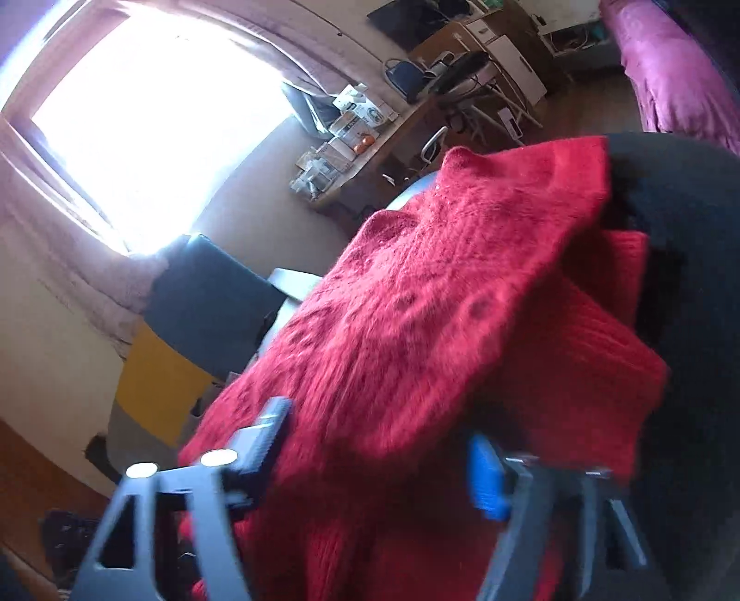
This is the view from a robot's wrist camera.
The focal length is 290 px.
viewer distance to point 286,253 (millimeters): 1212
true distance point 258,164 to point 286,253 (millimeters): 454
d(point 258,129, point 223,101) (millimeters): 243
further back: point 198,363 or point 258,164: point 258,164
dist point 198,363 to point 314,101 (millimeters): 1251
